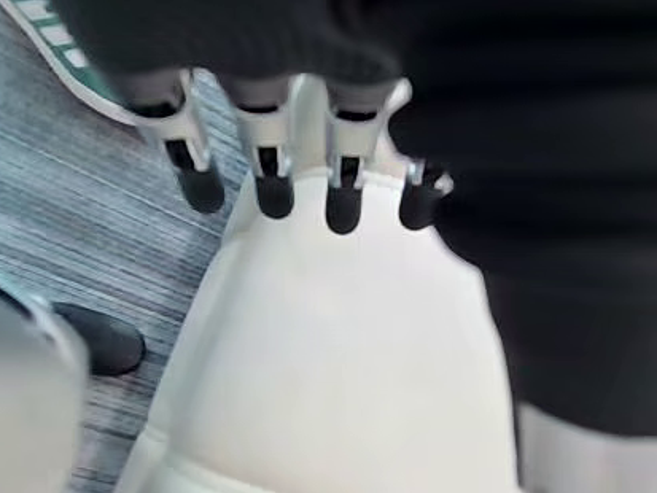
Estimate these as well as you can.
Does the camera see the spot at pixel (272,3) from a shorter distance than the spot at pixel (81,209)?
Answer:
yes
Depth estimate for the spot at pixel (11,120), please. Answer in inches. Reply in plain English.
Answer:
The image puts the spot at pixel (11,120) at a depth of 21 inches.
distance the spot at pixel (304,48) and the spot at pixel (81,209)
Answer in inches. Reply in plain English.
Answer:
The spot at pixel (304,48) and the spot at pixel (81,209) sit about 21 inches from each other.
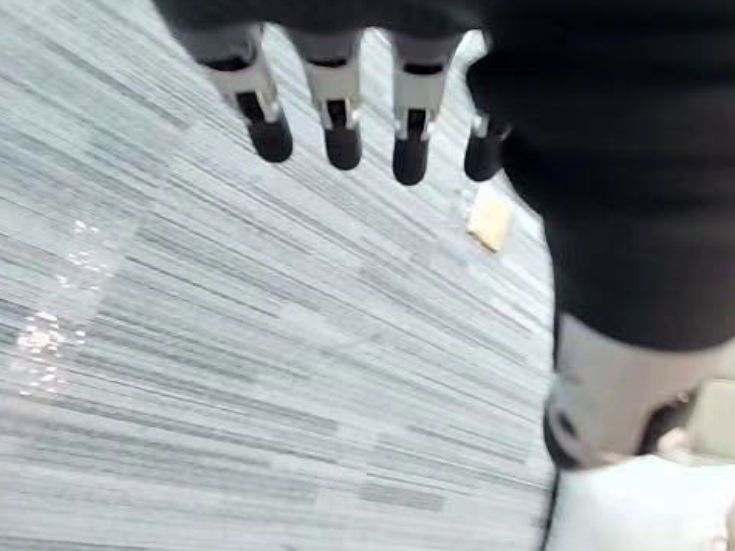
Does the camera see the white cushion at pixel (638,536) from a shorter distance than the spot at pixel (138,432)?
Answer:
no
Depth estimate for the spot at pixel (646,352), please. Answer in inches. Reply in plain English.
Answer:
The image puts the spot at pixel (646,352) at a depth of 5 inches.
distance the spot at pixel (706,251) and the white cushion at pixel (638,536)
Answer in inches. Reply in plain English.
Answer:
The spot at pixel (706,251) and the white cushion at pixel (638,536) sit about 46 inches from each other.
